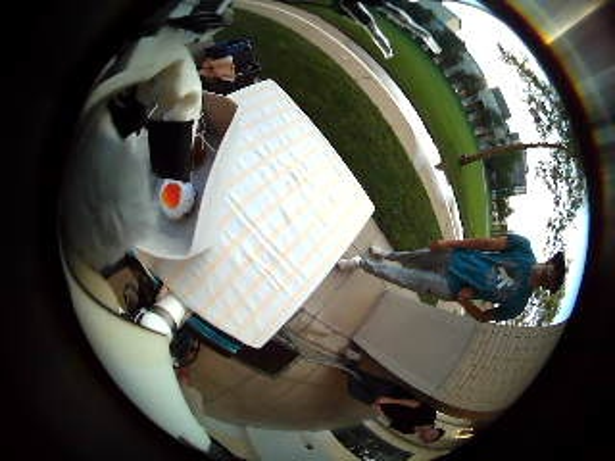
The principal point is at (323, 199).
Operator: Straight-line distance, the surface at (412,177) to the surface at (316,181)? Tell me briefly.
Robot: Just about 2.30 m.
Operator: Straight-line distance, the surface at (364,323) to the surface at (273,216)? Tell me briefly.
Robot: Just about 1.80 m.
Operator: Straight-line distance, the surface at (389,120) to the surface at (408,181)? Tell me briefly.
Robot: Just about 1.10 m.
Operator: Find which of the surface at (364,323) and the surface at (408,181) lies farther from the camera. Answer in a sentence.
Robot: I think the surface at (408,181).
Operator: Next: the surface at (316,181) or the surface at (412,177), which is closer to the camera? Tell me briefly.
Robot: Should be the surface at (316,181).
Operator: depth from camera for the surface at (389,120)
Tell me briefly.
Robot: Roughly 2.03 m.
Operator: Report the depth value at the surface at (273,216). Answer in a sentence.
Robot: I'd estimate 0.42 m.
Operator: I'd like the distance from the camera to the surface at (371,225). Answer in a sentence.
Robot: It's 1.60 m away.
